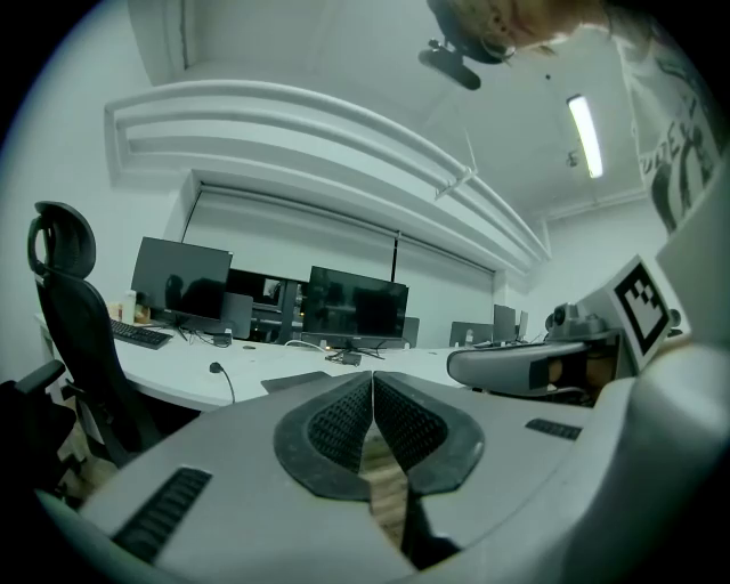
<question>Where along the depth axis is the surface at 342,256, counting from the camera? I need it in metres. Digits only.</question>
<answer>1.35</answer>
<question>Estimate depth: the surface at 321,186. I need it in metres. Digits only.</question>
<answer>1.09</answer>
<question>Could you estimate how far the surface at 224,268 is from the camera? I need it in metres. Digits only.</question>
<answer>0.70</answer>
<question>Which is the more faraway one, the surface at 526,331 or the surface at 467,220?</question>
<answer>surface at 526,331</answer>
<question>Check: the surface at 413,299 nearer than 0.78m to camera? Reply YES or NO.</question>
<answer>NO</answer>
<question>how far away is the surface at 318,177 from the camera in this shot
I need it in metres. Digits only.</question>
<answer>1.12</answer>
